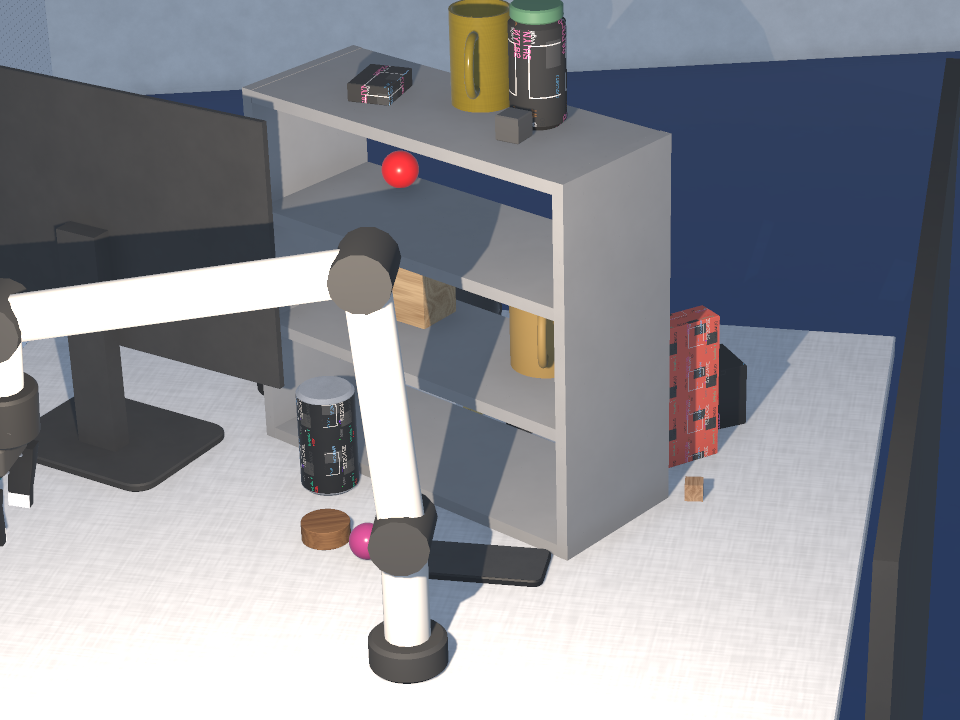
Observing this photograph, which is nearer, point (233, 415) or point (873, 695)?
point (873, 695)

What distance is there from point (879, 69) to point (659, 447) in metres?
3.527

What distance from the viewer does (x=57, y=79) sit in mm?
2778

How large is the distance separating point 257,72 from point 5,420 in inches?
148.40

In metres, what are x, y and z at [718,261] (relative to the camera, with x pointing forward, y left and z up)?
(5.129, -0.484, 0.200)

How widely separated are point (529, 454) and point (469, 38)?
513 mm

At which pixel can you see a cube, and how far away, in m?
(513,125), 2.601 m

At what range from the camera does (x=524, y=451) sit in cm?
289.1

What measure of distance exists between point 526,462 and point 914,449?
0.765 m

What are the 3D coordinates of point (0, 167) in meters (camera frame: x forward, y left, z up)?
(2.880, 0.547, 0.220)

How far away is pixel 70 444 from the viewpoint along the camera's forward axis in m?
2.945

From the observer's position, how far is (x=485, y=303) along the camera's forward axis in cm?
318.6

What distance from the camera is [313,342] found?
2857 mm

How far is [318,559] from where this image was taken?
2.715m

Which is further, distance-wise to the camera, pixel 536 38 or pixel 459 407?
pixel 459 407

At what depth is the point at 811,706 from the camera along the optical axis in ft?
8.010

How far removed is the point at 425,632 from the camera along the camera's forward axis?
2.494m

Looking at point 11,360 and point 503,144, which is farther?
point 503,144
